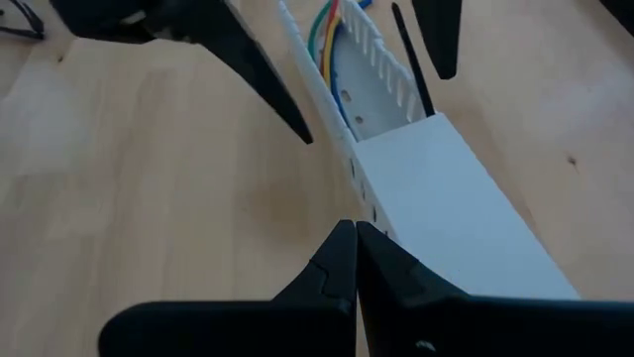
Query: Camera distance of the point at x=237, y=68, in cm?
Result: Roughly 13.7 centimetres from the viewpoint.
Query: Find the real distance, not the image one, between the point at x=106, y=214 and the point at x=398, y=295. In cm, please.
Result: roughly 22.4 centimetres
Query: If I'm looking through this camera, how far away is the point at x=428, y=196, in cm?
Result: It's roughly 14.3 centimetres from the lens.
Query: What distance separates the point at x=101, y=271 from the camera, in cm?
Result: 19.8 centimetres or so.
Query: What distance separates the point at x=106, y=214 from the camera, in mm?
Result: The camera is 218 millimetres from the point at x=106, y=214.
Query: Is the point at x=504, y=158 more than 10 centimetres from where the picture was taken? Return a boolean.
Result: true
